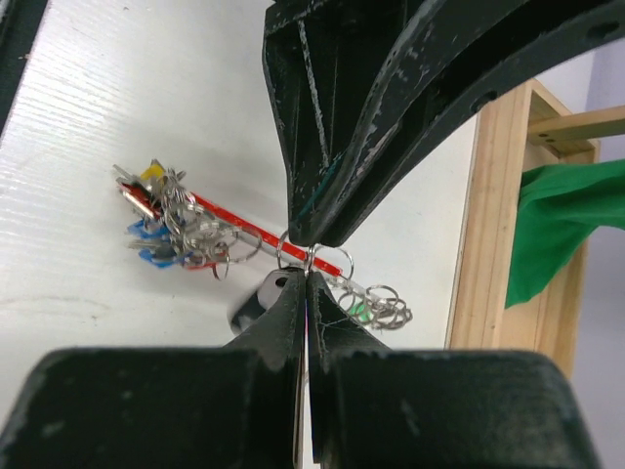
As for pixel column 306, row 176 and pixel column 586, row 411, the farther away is pixel column 586, row 411.
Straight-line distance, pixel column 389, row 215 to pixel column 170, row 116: 21 cm.
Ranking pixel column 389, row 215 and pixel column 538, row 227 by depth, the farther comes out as pixel column 538, row 227.
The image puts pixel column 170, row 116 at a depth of 23 cm.
